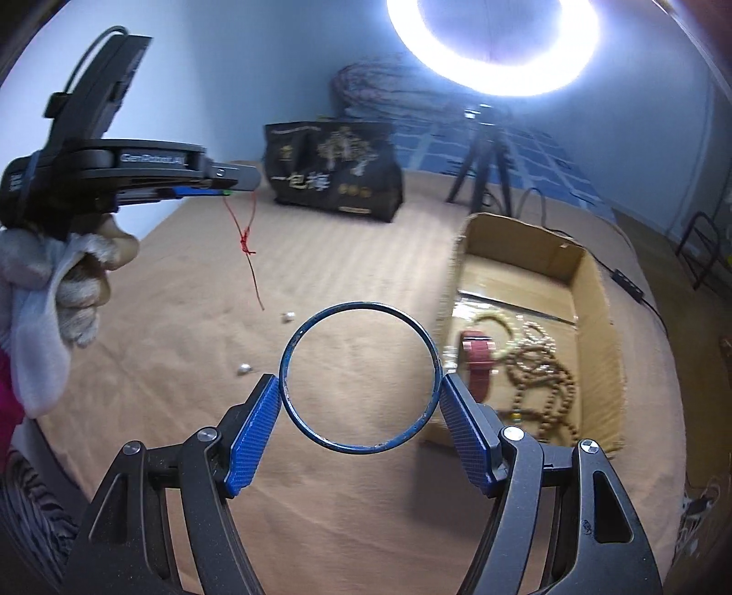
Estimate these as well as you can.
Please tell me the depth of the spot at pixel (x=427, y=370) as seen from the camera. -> 24.8 cm
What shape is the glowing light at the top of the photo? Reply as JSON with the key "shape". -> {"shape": "ring"}
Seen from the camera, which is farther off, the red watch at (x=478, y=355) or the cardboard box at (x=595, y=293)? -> the cardboard box
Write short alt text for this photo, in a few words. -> Gripper holding a bangle above a covered table
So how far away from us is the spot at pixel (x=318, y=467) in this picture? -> 19.6 cm
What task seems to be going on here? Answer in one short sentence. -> Someone seems to be using grippers to sort or move jewelry and small accessories on a table.
